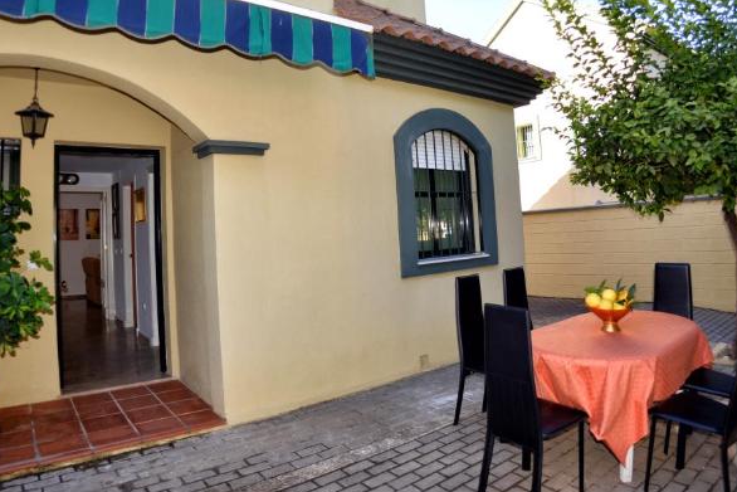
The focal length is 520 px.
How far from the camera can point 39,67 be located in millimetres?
5192

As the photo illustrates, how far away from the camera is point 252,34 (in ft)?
16.2

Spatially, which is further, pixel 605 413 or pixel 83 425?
pixel 83 425

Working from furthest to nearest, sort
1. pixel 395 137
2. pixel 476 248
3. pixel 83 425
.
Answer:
pixel 476 248, pixel 395 137, pixel 83 425

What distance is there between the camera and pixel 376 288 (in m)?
7.44

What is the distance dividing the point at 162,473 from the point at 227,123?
3656mm

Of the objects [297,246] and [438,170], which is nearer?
[297,246]

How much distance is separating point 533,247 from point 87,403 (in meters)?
12.3

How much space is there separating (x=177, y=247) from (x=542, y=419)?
18.1 ft

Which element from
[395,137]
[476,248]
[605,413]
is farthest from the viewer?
[476,248]

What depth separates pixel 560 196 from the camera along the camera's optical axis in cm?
1910

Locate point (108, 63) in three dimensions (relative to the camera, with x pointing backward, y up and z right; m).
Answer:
(-5.24, 1.91, -2.69)

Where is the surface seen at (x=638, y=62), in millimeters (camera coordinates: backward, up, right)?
(-6443, 2385, 3480)

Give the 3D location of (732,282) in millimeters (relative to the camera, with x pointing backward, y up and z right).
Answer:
(-11732, -748, 8142)

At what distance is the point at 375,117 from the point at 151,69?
10.2ft

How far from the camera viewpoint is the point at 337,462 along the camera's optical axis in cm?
522

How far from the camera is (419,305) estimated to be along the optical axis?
26.2ft

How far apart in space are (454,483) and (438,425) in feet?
4.23

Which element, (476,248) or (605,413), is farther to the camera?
(476,248)

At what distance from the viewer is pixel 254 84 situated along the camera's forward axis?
626 cm

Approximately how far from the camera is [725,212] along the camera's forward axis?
6953mm

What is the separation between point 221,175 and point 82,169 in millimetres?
7398

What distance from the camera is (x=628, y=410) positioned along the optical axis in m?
4.24
